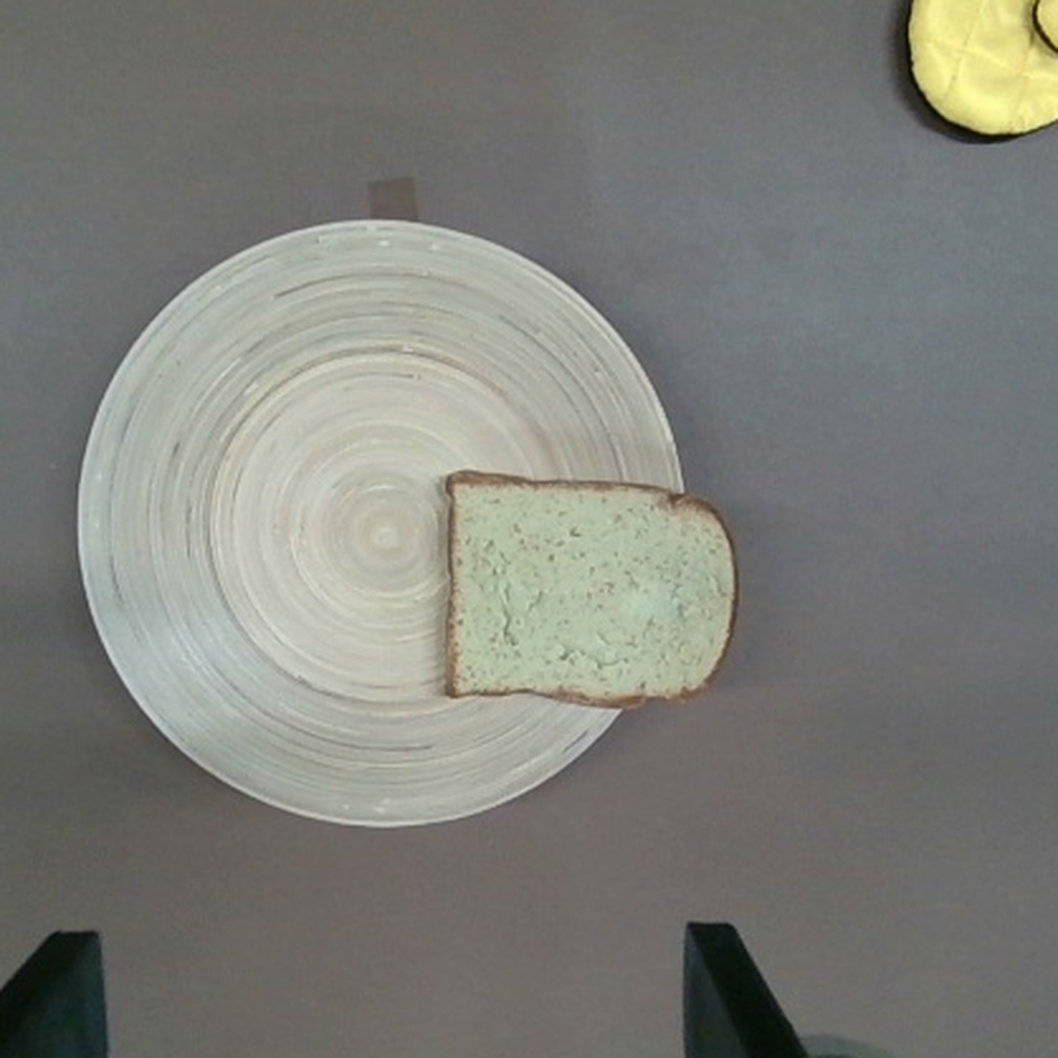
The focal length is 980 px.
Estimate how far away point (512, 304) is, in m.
0.48
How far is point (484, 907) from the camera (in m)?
0.56
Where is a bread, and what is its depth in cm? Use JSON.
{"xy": [591, 591], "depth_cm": 48.3}
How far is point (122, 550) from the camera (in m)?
0.49
